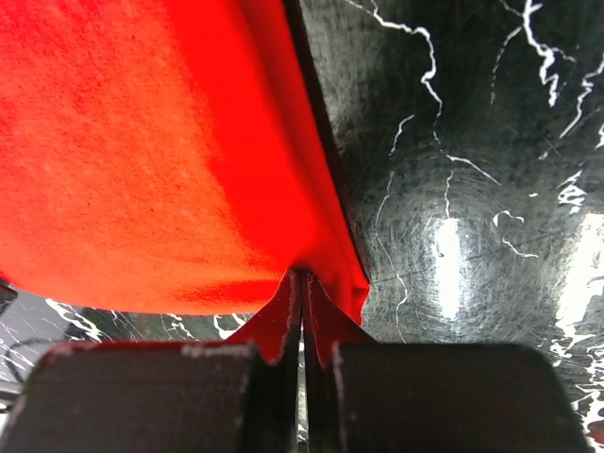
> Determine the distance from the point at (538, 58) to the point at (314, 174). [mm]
62mm
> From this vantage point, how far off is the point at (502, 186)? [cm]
10.2cm
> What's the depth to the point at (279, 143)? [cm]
10.6cm
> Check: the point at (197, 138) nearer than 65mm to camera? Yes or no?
No
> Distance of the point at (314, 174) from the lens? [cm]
11.3cm
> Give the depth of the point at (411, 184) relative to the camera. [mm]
109mm
